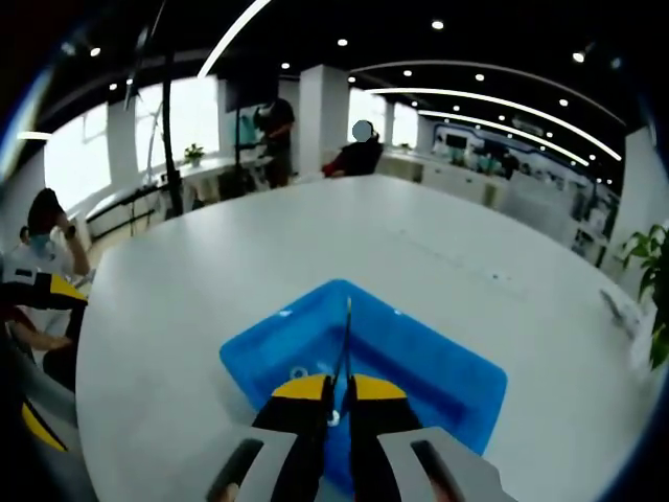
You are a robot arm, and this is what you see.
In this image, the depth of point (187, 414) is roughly 12 centimetres.
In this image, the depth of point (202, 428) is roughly 11 centimetres.
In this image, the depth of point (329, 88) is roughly 297 centimetres.
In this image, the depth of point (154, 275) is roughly 27 centimetres.
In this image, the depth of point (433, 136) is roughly 482 centimetres.
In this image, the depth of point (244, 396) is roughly 15 centimetres.
